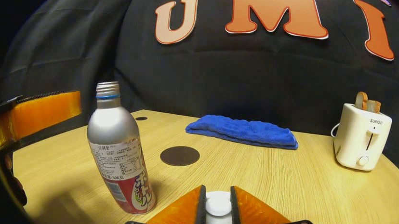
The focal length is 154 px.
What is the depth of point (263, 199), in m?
0.224
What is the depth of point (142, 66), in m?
0.730
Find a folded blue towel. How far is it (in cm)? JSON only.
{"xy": [244, 131], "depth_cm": 48.9}
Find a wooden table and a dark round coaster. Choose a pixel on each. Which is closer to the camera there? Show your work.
Wooden table: pixel (301, 185), depth ≈ 25.3 cm
Dark round coaster: pixel (179, 155), depth ≈ 37.1 cm
Comparison: 25.3 < 37.1
Closer to the camera: wooden table
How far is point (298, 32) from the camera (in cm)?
38.5
